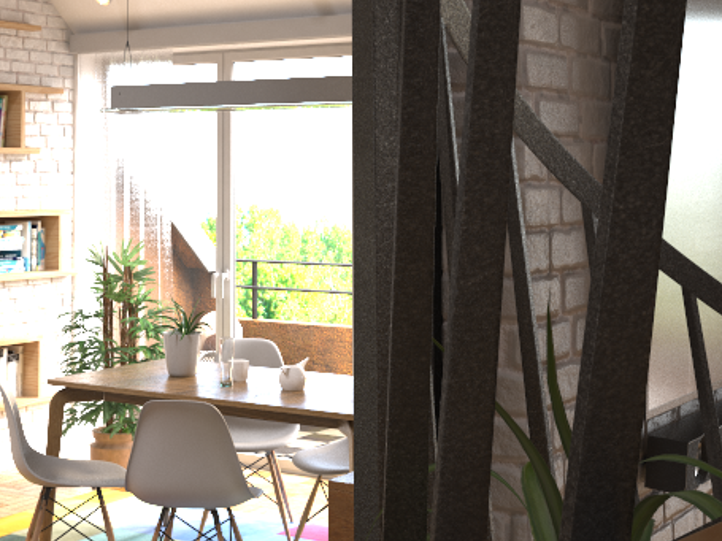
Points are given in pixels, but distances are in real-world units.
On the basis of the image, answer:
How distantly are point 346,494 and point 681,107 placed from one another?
0.99 metres

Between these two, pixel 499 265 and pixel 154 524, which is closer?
pixel 499 265

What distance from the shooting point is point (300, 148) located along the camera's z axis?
7.45 m

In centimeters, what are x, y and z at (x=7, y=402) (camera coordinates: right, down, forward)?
(-129, 48, 512)

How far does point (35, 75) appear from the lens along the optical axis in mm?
7589

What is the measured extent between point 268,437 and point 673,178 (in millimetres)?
3934

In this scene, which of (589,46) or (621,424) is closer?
(621,424)

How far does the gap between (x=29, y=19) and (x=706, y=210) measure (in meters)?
5.51

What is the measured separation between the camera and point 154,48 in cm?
755

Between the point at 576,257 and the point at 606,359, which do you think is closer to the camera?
the point at 606,359

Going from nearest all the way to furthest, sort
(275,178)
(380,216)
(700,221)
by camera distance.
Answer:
(380,216) → (700,221) → (275,178)

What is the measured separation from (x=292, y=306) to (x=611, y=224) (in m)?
6.65

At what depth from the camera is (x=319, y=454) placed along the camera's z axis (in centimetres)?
583

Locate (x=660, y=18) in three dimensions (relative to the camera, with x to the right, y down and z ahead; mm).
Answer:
(186, -157, 886)

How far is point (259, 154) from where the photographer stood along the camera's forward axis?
7.58 metres

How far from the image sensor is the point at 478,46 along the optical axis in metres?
1.06

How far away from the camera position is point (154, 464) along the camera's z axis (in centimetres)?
482

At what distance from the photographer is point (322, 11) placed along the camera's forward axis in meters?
7.02

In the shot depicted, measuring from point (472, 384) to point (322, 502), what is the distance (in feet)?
19.4

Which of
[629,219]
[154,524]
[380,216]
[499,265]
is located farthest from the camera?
[154,524]

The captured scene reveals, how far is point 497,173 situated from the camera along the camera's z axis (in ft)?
3.56

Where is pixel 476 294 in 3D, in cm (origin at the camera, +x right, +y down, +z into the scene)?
(9, 2, 111)

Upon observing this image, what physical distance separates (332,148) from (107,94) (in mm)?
1365
